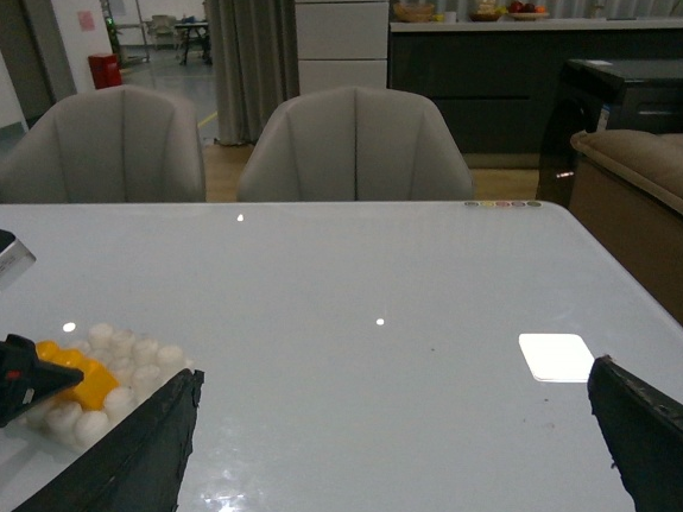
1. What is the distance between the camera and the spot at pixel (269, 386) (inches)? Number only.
18.1
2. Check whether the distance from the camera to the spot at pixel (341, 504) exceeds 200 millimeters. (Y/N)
Y.
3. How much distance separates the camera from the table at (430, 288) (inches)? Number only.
24.6
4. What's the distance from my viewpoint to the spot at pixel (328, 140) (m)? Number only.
0.997
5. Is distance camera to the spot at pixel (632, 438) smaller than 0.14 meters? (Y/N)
Y.
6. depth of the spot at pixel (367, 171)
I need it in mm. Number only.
1008
